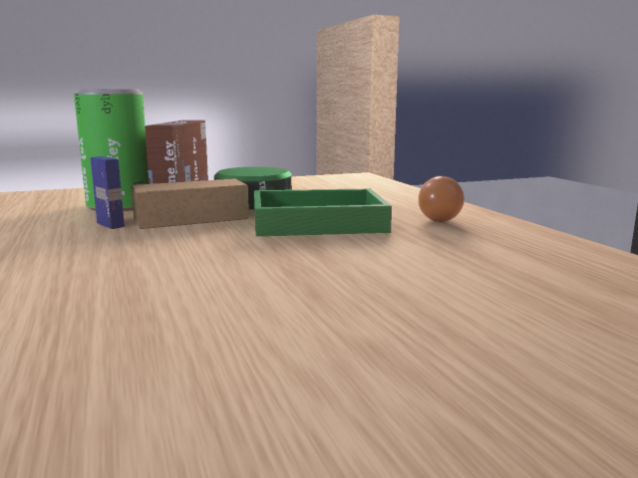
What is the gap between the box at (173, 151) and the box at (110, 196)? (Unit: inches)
2.2
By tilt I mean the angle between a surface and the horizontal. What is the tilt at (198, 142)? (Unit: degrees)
90
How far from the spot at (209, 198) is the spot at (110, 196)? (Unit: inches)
3.4
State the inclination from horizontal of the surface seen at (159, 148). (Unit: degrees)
90
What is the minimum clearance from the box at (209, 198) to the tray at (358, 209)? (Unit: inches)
0.2
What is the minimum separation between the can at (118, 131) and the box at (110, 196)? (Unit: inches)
1.6
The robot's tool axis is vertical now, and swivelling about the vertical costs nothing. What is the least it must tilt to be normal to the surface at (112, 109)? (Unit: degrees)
90
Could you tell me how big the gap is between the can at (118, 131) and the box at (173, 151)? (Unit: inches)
0.4
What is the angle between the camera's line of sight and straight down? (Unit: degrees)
75
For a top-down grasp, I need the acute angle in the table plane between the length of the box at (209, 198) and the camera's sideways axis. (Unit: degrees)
24
